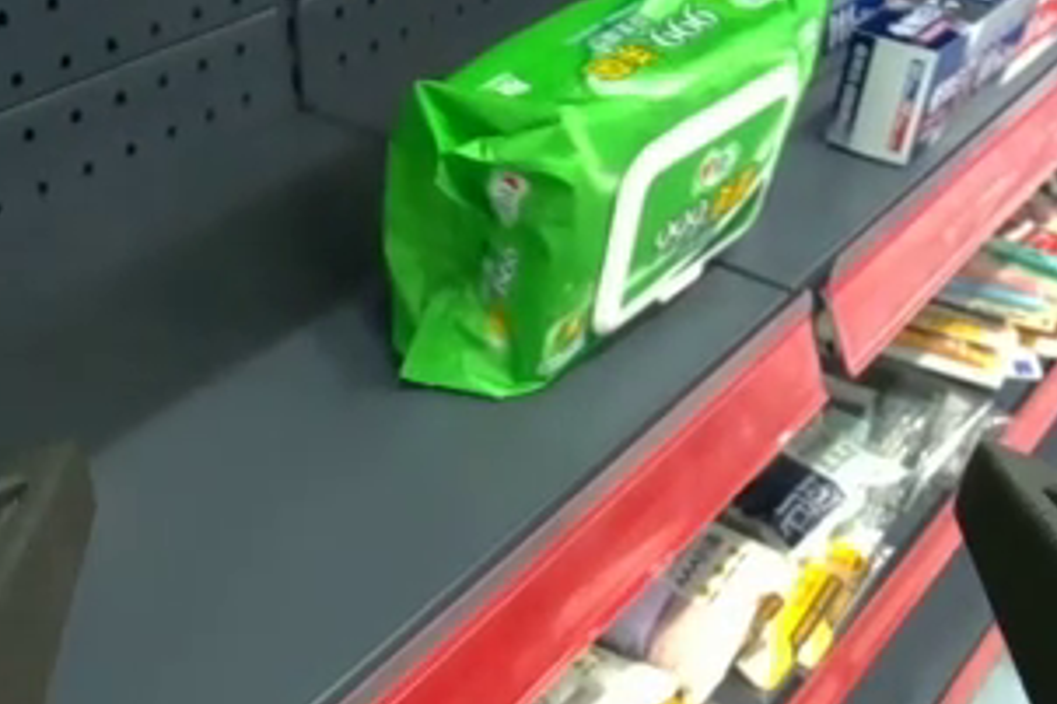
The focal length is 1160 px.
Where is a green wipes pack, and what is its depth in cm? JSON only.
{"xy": [607, 176], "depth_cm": 36.5}
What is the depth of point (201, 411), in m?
0.41
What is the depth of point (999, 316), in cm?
113.8
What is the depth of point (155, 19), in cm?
54.7
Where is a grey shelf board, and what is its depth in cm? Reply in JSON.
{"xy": [204, 544], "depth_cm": 36.2}
